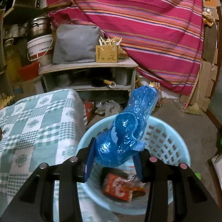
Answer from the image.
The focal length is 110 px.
Measured from the camera, the farther of the crushed blue plastic bottle @ (x=129, y=128) and the surface at (x=195, y=108) is the surface at (x=195, y=108).
The surface at (x=56, y=123) appears at a camera distance of 29 cm.
The red wrapper @ (x=121, y=187) is at a depth of 26 cm.
The straight-line distance between the red wrapper @ (x=121, y=187) and the crushed blue plastic bottle @ (x=129, y=128) is 27 cm.
